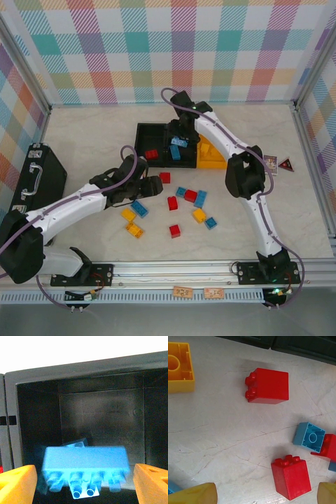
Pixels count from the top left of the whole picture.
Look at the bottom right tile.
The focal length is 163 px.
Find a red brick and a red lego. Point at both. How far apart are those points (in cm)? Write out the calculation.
Red brick: pixel (268, 385), depth ≈ 17.3 cm
Red lego: pixel (291, 476), depth ≈ 18.2 cm
Gap in the image plane ≈ 10.3 cm
Depth gap = 18.2 − 17.3 = 0.9 cm
Total distance = √(gap in the image plane² + depth gap²) = √(10.3² + 0.9²) = 10.3 cm
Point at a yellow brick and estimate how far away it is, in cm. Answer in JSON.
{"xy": [169, 366], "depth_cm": 13.4}
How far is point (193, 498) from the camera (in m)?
0.071
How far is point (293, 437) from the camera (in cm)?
22.2
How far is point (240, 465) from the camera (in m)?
0.191
